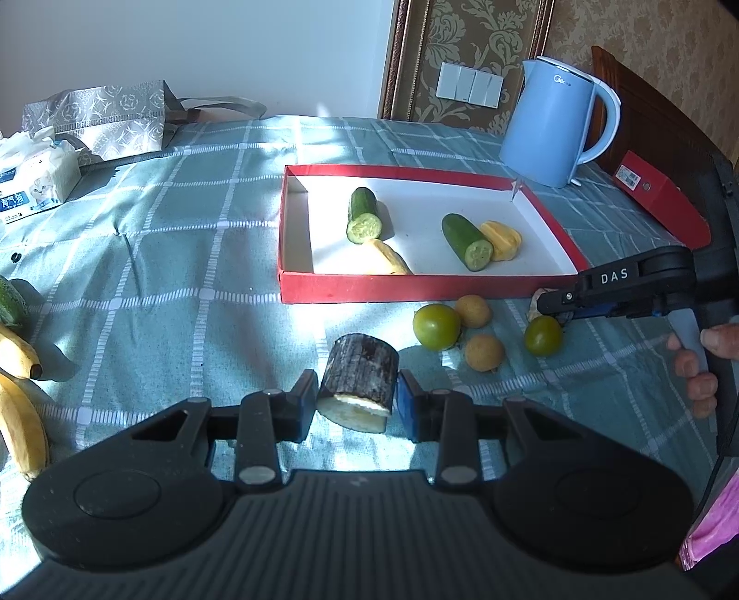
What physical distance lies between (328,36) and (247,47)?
6.86 inches

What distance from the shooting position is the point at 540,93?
18.25 inches

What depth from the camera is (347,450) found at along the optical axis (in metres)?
0.191

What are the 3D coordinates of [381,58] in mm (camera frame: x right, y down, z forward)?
(51, -508, 620)

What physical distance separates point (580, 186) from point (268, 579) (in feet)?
2.524

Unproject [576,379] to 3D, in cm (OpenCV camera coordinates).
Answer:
(18.6, 7.4, 24.5)

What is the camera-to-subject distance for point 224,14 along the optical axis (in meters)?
0.505

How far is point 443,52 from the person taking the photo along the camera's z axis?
2.026 feet

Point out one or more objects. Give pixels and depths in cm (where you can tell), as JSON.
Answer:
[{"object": "red tray", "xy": [415, 280], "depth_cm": 26.4}, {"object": "grey bag", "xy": [100, 121], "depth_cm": 37.9}, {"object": "tissue pack", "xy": [37, 181]}, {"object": "blue kettle", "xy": [549, 135], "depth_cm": 49.3}, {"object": "dark-skinned eggplant chunk", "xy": [359, 379], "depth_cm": 13.5}, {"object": "red box", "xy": [659, 199]}]

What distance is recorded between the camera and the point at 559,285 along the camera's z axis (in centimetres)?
29.9

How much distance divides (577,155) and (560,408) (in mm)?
517

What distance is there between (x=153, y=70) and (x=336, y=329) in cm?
74.3

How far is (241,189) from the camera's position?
0.385 meters

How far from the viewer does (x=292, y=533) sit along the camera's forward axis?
0.045 m

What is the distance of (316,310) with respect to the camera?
0.268m

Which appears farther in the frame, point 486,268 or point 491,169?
point 491,169

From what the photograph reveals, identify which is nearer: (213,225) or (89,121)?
(213,225)

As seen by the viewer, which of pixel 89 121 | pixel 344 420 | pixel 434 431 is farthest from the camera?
pixel 89 121
